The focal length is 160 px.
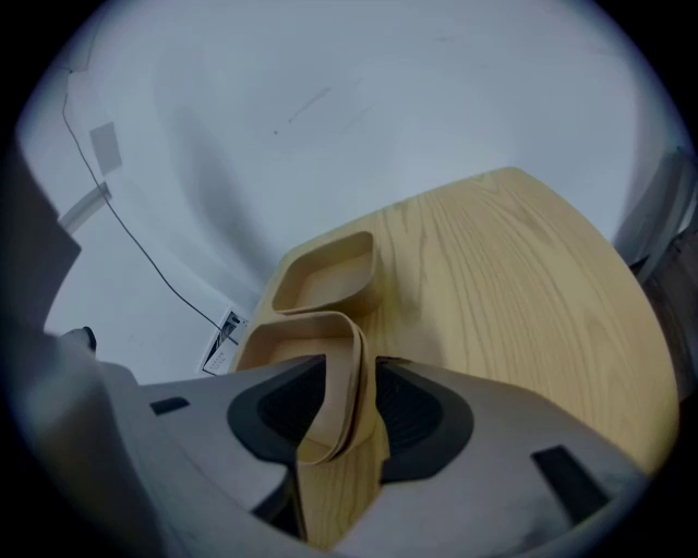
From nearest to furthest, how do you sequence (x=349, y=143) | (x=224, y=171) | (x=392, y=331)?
(x=392, y=331)
(x=349, y=143)
(x=224, y=171)

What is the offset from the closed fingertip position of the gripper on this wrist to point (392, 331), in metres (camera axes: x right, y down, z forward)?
(0.050, 0.003, 0.055)

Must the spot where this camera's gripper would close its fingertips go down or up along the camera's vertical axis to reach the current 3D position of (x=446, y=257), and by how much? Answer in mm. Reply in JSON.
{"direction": "up", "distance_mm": 76}

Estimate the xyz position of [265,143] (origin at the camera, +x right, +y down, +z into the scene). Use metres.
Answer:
(-0.169, -0.267, 0.252)

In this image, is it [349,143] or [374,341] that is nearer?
[374,341]

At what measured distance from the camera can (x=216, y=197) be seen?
0.356m

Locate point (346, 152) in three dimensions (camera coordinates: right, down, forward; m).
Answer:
(-0.008, -0.228, 0.257)

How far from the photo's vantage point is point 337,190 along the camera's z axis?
1.040 feet

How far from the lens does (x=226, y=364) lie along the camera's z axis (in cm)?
54.8

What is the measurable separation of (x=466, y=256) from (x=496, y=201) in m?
0.122

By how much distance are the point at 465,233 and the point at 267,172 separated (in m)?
0.388

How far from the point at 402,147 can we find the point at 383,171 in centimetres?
5.6

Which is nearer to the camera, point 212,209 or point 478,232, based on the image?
point 478,232

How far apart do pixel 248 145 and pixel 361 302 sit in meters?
0.384

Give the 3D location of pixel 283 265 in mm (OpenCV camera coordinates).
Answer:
(-184, -32, 431)

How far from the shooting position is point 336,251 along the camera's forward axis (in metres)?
0.260

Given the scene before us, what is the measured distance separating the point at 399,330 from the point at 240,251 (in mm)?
577

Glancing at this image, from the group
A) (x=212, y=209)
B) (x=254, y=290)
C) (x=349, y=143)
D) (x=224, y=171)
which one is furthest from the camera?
(x=254, y=290)

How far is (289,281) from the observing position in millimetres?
271

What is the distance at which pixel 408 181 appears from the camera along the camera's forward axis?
0.915ft

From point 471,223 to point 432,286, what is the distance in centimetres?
11.0

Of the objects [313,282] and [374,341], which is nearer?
[374,341]

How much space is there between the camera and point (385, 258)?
0.234 metres

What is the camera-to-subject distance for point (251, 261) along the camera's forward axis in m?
0.539

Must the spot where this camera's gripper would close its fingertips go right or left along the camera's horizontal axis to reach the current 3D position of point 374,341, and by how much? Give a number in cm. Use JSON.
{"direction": "right", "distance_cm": 3.2}

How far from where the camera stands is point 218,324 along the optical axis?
603mm

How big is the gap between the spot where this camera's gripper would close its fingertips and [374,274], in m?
0.089
